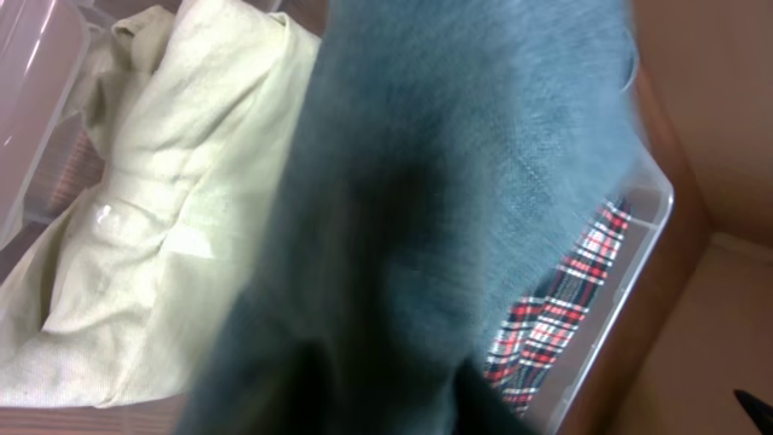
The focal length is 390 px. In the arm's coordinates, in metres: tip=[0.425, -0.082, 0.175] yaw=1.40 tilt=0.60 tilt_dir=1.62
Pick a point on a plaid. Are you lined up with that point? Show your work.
Plaid: at (546, 315)
Spot straight below the gripper: (251, 222)
Offset right in the image ≈ 0.180 m
Offset up in the image ≈ -0.088 m
Image right, in the arm's axes = (cos(yaw), sin(yaw)) = (cos(1.40), sin(1.40)) = (0.170, 0.985)
Image up, in the arm's axes = (-sin(yaw), cos(yaw)) = (-0.985, 0.170)
Move = offset right * image right + offset up * image up = 0.180 * (0.170, 0.985) + (-0.088) * (-0.985, 0.170) = (0.117, 0.162) m
New position = tip + move = (0.425, -0.082) + (0.117, 0.162) = (0.542, 0.080) m
Length of the move = sqrt(0.117^2 + 0.162^2) = 0.200 m
Lined up (within 0.02 m)? 0.200 >= 0.02, so no
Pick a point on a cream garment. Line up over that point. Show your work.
Cream garment: at (140, 261)
Spot straight below the gripper: (251, 222)
Offset right in the image ≈ -0.047 m
Offset up in the image ≈ -0.011 m
Image right, in the arm's axes = (cos(yaw), sin(yaw)) = (cos(1.40), sin(1.40)) = (0.170, 0.985)
Image up, in the arm's axes = (-sin(yaw), cos(yaw)) = (-0.985, 0.170)
Move = offset right * image right + offset up * image up = -0.047 * (0.170, 0.985) + (-0.011) * (-0.985, 0.170) = (0.003, -0.048) m
New position = tip + move = (0.425, -0.082) + (0.003, -0.048) = (0.428, -0.130) m
Length of the move = sqrt(0.003^2 + (-0.048)^2) = 0.048 m
Lined up before the move (within 0.02 m)? 0.048 >= 0.02, so no
